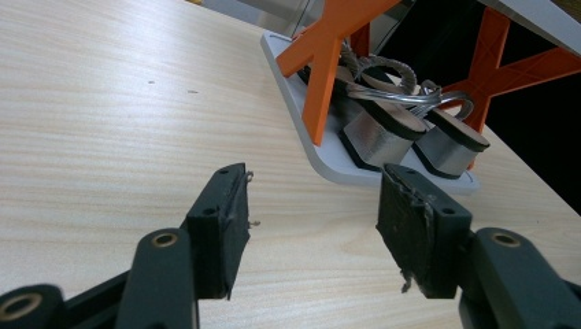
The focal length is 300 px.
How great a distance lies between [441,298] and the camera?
0.250ft

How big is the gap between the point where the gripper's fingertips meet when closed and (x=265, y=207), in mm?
98

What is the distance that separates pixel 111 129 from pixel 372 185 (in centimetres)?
21.5

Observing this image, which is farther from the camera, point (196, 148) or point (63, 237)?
point (196, 148)

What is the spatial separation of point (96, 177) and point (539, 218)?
513 millimetres

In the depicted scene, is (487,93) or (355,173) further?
(487,93)

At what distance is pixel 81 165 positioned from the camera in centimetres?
16.3

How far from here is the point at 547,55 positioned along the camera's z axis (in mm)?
309

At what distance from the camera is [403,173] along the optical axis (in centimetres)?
9.5

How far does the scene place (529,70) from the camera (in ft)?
1.052

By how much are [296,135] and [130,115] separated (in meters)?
0.141

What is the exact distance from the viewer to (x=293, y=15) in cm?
153.6

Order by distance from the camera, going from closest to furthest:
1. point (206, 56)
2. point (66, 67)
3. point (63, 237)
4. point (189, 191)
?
point (63, 237) → point (189, 191) → point (66, 67) → point (206, 56)

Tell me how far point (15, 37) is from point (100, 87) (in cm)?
6.6

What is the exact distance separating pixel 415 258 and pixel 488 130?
635 mm

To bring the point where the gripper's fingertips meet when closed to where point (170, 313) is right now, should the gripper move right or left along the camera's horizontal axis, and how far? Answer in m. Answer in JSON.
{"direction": "left", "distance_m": 0.030}

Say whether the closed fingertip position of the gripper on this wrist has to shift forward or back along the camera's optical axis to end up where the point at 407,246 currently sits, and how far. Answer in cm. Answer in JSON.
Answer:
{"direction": "back", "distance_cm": 2.7}

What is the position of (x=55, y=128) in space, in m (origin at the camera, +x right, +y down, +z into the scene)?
(-0.136, -0.021, 0.171)

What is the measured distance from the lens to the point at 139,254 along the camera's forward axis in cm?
6.2

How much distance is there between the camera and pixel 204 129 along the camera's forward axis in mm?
230

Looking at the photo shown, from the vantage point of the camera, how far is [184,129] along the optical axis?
0.220 metres

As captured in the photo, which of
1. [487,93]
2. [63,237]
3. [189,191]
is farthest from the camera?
[487,93]

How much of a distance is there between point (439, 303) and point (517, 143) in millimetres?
1151

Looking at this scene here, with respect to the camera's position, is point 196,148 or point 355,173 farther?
point 355,173

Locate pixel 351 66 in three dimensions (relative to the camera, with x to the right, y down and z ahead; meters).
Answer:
(0.082, -0.128, 0.388)

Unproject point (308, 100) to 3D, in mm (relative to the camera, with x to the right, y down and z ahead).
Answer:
(19, -58, 273)

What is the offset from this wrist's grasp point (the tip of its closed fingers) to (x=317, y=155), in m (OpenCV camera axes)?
(0.014, -0.014, 0.142)
